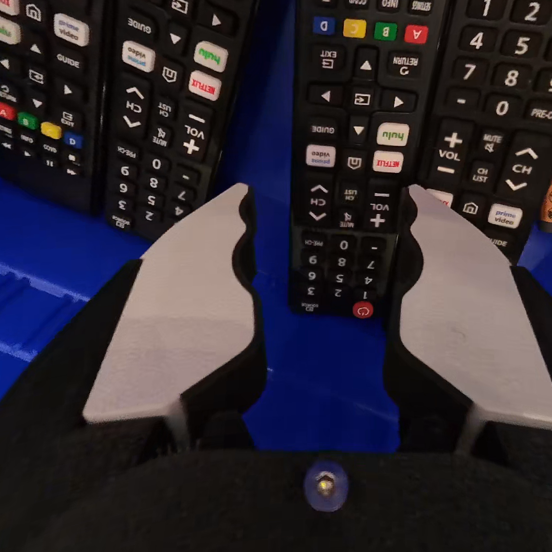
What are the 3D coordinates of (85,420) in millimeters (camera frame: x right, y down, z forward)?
(-28, 21, 69)

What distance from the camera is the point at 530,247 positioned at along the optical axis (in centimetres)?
15.5

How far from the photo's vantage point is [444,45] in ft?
0.32

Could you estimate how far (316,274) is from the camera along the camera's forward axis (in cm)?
16.6

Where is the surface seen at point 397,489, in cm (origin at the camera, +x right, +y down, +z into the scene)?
(1.6, 2.6, 5.2)

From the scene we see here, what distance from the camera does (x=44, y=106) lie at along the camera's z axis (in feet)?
0.49

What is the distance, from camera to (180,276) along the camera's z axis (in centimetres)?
9.2

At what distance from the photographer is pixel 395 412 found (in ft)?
0.58

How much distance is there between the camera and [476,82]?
102 mm

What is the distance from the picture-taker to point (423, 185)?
0.427 ft

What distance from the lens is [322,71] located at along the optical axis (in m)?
0.11
